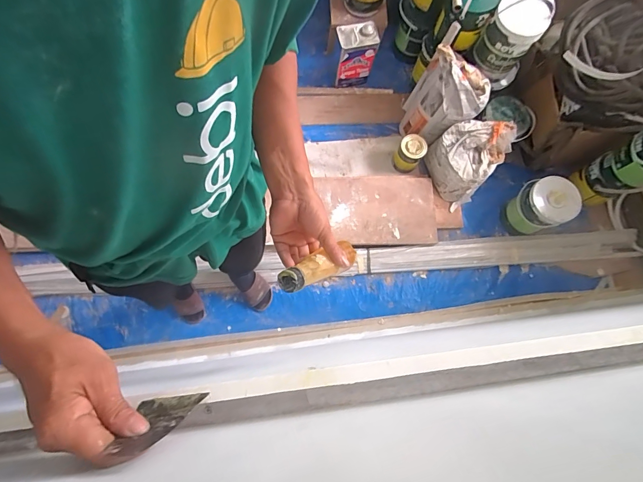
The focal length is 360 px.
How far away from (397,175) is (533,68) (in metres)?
0.62

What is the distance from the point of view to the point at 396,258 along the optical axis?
1.46 m

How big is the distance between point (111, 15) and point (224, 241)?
0.41m

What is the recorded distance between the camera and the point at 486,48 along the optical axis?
55.45 inches

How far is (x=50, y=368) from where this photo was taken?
0.26m

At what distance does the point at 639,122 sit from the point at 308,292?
127.7 cm

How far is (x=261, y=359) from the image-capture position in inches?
53.08

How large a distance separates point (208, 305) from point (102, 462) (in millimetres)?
1186

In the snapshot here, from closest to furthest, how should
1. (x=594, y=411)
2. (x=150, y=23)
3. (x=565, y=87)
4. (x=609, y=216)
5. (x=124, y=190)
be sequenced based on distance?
(x=150, y=23) → (x=124, y=190) → (x=594, y=411) → (x=565, y=87) → (x=609, y=216)

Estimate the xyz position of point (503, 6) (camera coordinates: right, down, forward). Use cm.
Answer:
(61.8, -80.7, 136.6)

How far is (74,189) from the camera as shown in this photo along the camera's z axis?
0.933 feet

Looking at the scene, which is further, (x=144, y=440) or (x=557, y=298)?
(x=557, y=298)

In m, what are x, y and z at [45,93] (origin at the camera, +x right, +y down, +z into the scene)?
(-0.165, -0.088, 0.207)

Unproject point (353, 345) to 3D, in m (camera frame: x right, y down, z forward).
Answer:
(0.118, 0.411, 1.396)

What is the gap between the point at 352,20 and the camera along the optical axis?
160.8 centimetres

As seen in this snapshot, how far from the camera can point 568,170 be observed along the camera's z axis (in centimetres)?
161.7

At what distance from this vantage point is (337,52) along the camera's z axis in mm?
1673

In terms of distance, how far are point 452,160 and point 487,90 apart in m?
0.26

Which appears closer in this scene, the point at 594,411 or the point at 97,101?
the point at 97,101

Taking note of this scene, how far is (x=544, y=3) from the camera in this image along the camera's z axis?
4.478 feet

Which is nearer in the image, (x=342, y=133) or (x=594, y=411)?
(x=594, y=411)

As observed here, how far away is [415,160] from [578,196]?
57.2 centimetres

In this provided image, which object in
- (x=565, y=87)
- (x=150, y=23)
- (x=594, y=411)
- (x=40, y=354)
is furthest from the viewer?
(x=565, y=87)
